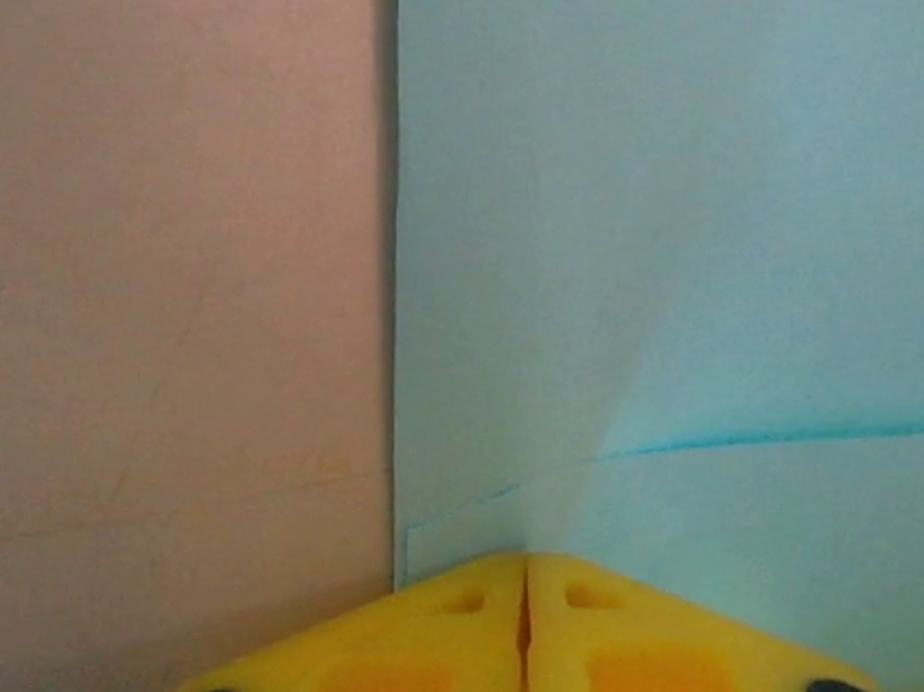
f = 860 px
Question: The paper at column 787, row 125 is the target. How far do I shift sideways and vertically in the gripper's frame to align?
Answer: Go 3.1 centimeters right and 4.4 centimeters up.

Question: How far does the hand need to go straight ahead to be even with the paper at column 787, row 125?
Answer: Estimated 2.9 centimeters.

